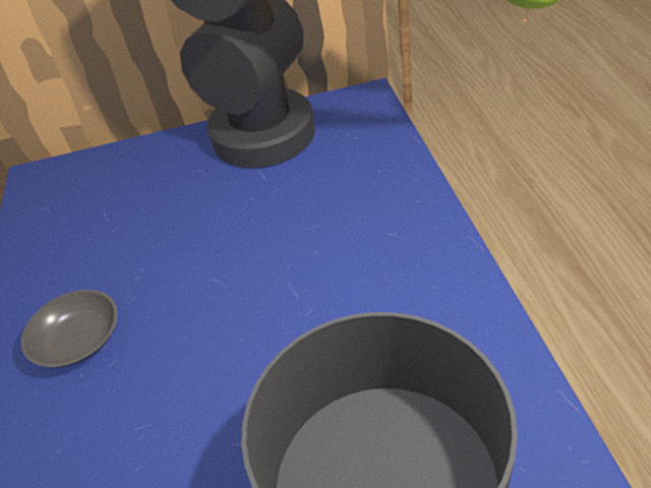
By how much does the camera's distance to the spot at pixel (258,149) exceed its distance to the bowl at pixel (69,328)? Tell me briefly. Around 0.123m deeper.
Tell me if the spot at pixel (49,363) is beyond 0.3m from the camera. Yes
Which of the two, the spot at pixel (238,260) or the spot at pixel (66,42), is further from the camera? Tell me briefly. That's the spot at pixel (66,42).
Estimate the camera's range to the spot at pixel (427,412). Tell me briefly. About 0.505m from the camera.
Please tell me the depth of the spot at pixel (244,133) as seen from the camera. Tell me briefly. It's roughly 0.752m from the lens.
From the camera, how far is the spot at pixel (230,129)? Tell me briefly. Approximately 0.762m.
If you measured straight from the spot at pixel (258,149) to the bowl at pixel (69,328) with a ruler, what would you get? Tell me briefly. Estimated: 0.278m.
